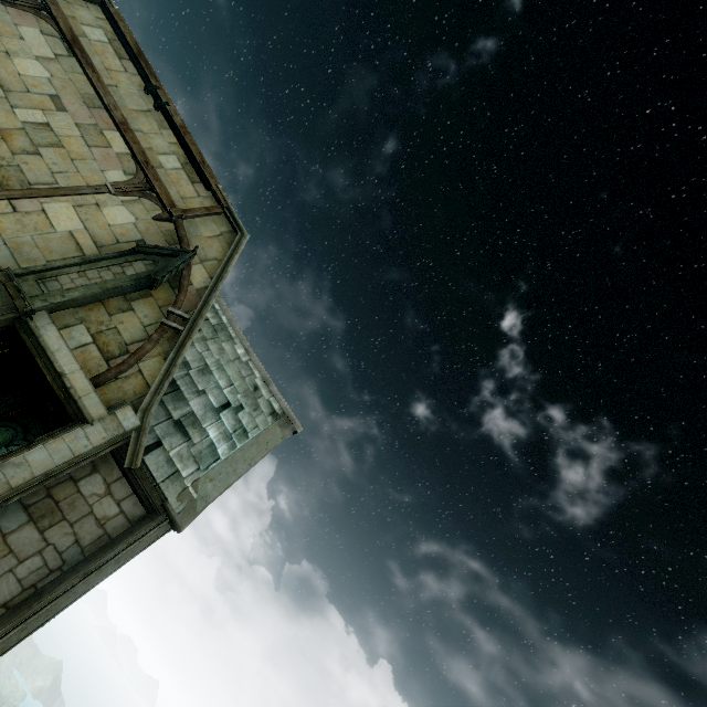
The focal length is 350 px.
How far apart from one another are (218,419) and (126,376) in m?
2.85

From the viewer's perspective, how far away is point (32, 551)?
6.79m

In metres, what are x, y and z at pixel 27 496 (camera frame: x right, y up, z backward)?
(-6.44, -2.82, -6.98)

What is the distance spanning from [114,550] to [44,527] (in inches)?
53.5

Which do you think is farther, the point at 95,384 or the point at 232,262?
the point at 232,262

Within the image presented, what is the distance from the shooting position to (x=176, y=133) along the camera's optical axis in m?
11.6

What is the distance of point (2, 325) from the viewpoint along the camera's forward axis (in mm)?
7438

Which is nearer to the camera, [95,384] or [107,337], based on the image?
[95,384]

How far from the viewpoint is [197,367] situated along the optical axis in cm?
1073

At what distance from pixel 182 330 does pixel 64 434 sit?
11.6ft

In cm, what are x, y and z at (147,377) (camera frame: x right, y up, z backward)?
(-509, -59, -873)

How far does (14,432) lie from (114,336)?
12.9 meters

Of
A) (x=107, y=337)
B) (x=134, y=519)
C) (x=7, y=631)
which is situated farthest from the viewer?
(x=107, y=337)

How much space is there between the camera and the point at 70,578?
6.87 metres

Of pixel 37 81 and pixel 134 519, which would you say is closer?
pixel 134 519

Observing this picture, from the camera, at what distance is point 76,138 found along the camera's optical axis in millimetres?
9570

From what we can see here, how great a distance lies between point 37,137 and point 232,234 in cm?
510

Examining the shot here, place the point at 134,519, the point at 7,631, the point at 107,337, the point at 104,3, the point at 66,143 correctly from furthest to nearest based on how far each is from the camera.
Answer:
the point at 104,3
the point at 66,143
the point at 107,337
the point at 134,519
the point at 7,631

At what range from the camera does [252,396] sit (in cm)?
1207

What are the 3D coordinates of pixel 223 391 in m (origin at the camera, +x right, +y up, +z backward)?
(-4.09, -1.20, -11.15)

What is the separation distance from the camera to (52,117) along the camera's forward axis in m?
9.36

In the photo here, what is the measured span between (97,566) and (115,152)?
10.6 metres

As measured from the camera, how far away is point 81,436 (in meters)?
7.33
